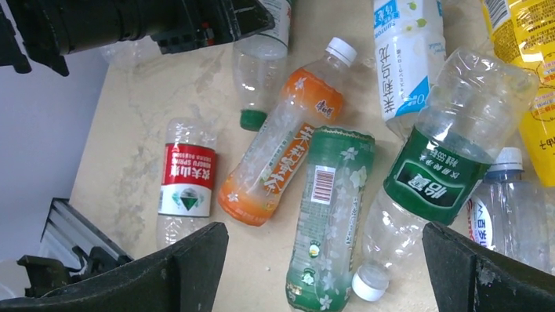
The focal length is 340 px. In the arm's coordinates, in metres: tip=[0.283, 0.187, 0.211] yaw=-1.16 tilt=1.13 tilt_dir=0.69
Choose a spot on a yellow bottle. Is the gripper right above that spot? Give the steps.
Yellow bottle: at (546, 37)
Spot straight below the gripper: (412, 236)
Gap right in the image ≈ 0.102 m
Gap up in the image ≈ 0.133 m
Image right, in the arm's axes = (cos(yaw), sin(yaw)) = (cos(-1.16), sin(-1.16)) = (0.399, -0.917)
Image up, in the arm's axes = (-sin(yaw), cos(yaw)) = (0.917, 0.399)
Move = gap right × image right + gap up × image up = 0.102 × (0.399, -0.917) + 0.133 × (0.917, 0.399) = (0.163, -0.040) m
Goal = tip + move = (0.283, 0.187) + (0.163, -0.040) = (0.446, 0.147) m
Length of the move = √(0.163² + (-0.040)²) = 0.168 m
Lined up (within 0.02 m)? 0.168 ≥ 0.02, so no
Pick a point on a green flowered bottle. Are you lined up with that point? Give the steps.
Green flowered bottle: at (317, 288)
Spot straight below the gripper: (412, 236)
Gap right in the image ≈ -0.090 m
Gap up in the image ≈ -0.045 m
Image right, in the arm's axes = (cos(yaw), sin(yaw)) = (cos(-1.16), sin(-1.16)) = (0.399, -0.917)
Image up, in the arm's axes = (-sin(yaw), cos(yaw)) = (0.917, 0.399)
Move = gap right × image right + gap up × image up = -0.090 × (0.399, -0.917) + (-0.045) × (0.917, 0.399) = (-0.077, 0.065) m
Goal = tip + move = (0.283, 0.187) + (-0.077, 0.065) = (0.206, 0.252) m
Length of the move = √((-0.077)² + 0.065²) = 0.101 m
Lined up (within 0.02 m)? 0.101 ≥ 0.02, so no
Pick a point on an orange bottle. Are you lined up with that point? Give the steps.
Orange bottle: at (308, 109)
Spot straight below the gripper: (412, 236)
Gap right in the image ≈ -0.099 m
Gap up in the image ≈ 0.126 m
Image right, in the arm's axes = (cos(yaw), sin(yaw)) = (cos(-1.16), sin(-1.16)) = (0.399, -0.917)
Image up, in the arm's axes = (-sin(yaw), cos(yaw)) = (0.917, 0.399)
Move = gap right × image right + gap up × image up = -0.099 × (0.399, -0.917) + 0.126 × (0.917, 0.399) = (0.076, 0.141) m
Goal = tip + move = (0.283, 0.187) + (0.076, 0.141) = (0.359, 0.328) m
Length of the move = √(0.076² + 0.141²) = 0.160 m
Lined up (within 0.02 m)? 0.160 ≥ 0.02, so no
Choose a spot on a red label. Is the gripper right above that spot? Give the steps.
Red label: at (190, 160)
Spot straight below the gripper: (412, 236)
Gap right in the image ≈ -0.277 m
Gap up in the image ≈ 0.100 m
Image right, in the arm's axes = (cos(yaw), sin(yaw)) = (cos(-1.16), sin(-1.16)) = (0.399, -0.917)
Image up, in the arm's axes = (-sin(yaw), cos(yaw)) = (0.917, 0.399)
Move = gap right × image right + gap up × image up = -0.277 × (0.399, -0.917) + 0.100 × (0.917, 0.399) = (-0.019, 0.294) m
Goal = tip + move = (0.283, 0.187) + (-0.019, 0.294) = (0.264, 0.481) m
Length of the move = √((-0.019)² + 0.294²) = 0.295 m
Lined up (within 0.02 m)? 0.295 ≥ 0.02, so no
